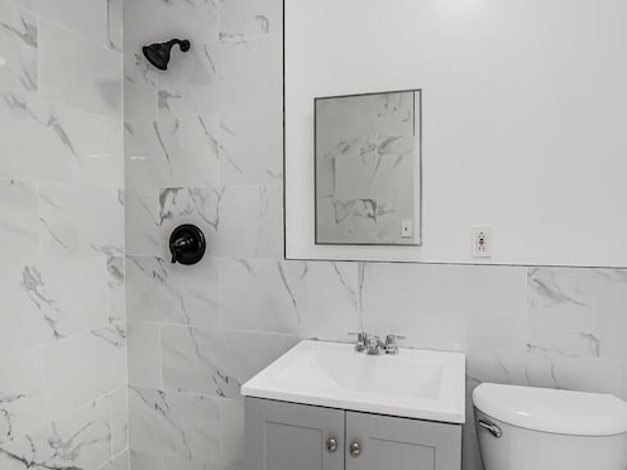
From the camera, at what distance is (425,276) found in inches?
60.1

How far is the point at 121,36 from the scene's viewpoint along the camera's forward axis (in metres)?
1.97

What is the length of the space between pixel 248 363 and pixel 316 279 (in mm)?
462

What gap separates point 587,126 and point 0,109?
192 centimetres

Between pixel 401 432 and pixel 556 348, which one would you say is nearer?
pixel 401 432

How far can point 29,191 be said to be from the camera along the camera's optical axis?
1595 mm

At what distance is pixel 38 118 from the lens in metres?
1.62

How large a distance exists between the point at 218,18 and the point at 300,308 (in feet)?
4.05

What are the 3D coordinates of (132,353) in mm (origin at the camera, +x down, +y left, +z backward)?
(529, 806, -2017)

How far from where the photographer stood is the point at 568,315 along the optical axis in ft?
4.50

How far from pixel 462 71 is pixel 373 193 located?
528mm

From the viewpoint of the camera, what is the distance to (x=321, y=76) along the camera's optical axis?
165cm

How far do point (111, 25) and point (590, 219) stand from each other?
205 cm

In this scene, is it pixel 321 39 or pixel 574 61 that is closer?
pixel 574 61

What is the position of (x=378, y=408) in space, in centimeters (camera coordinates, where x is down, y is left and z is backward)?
(46, -18, -114)

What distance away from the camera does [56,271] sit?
1.70 meters

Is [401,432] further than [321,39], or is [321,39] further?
[321,39]

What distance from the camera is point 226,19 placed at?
5.84 ft

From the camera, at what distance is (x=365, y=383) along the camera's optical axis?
4.87 ft

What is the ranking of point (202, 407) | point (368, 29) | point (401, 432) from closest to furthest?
point (401, 432), point (368, 29), point (202, 407)

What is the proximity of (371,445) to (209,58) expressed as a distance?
1.57m

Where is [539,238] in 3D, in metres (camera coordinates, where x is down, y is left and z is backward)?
(0.01, -0.76, -1.40)

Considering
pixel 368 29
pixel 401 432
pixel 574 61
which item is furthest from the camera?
pixel 368 29
